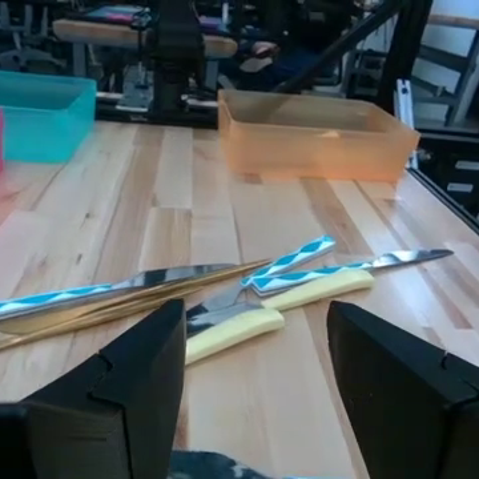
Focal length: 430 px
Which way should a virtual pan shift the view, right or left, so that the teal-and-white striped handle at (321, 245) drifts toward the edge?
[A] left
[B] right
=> [A]
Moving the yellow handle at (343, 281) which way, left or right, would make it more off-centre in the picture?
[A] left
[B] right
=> [B]
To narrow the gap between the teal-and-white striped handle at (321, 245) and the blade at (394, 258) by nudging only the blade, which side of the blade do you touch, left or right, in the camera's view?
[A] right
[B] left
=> [A]
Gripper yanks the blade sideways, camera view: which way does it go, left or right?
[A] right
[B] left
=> [B]
